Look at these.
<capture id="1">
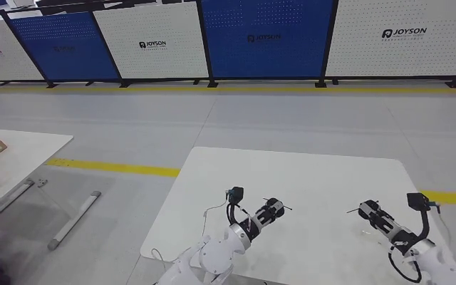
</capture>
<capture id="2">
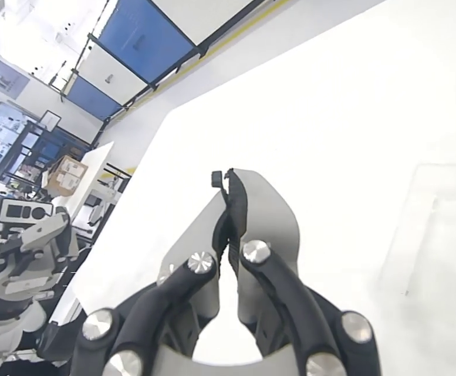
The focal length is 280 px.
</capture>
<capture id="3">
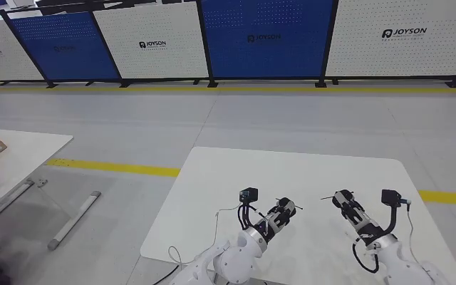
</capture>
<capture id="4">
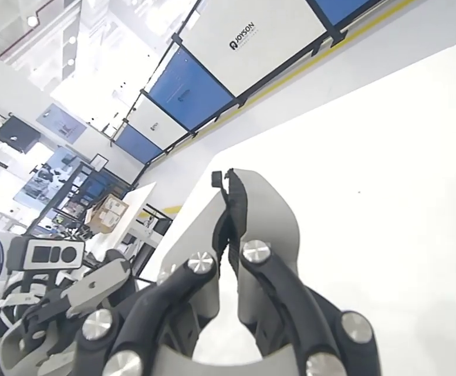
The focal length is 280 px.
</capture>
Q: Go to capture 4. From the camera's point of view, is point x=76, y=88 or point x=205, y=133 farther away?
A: point x=76, y=88
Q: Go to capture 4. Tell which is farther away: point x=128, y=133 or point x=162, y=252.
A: point x=128, y=133
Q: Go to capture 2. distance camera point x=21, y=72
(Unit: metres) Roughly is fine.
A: roughly 4.65 metres
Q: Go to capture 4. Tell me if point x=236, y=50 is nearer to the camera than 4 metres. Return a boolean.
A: true
